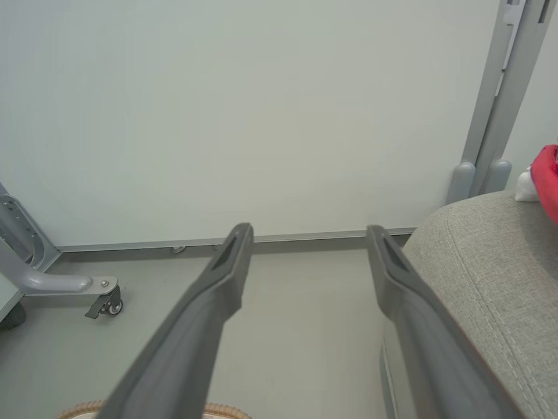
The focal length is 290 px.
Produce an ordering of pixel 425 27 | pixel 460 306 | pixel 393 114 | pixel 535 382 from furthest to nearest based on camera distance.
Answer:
pixel 393 114, pixel 425 27, pixel 460 306, pixel 535 382

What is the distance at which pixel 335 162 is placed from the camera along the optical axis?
53.6 centimetres

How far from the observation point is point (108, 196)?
0.63 metres

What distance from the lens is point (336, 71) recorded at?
1.459ft

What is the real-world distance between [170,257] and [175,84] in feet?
1.49

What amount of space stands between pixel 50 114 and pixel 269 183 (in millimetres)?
414

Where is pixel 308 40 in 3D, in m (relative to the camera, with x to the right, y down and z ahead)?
(0.044, -0.255, 0.424)

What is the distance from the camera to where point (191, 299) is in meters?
0.08

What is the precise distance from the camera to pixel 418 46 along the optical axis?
41.3 cm

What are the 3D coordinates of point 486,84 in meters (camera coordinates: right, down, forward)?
(0.339, -0.204, 0.434)

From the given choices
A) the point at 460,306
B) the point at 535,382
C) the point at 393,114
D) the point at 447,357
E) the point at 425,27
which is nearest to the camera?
the point at 447,357

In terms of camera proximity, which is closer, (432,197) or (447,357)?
(447,357)

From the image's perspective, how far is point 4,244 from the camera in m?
0.58

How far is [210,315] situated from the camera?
0.08 metres

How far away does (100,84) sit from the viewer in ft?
1.60

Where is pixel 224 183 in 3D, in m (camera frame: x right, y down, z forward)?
(-0.110, -0.053, 0.587)

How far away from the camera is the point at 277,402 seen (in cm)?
45.4

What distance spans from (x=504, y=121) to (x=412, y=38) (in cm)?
22.5

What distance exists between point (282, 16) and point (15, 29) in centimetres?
41.7

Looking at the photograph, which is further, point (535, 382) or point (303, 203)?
point (303, 203)

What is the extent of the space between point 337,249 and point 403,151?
29.2cm

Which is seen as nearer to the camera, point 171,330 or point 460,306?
point 171,330

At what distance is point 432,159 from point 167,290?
0.64m
